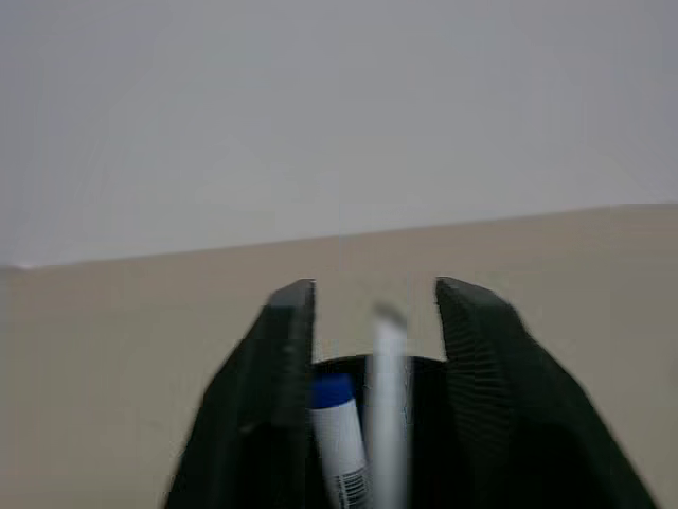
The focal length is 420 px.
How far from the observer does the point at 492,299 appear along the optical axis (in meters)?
0.081

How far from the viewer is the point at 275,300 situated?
85 mm

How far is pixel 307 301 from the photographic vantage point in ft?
0.287

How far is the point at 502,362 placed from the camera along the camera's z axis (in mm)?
67
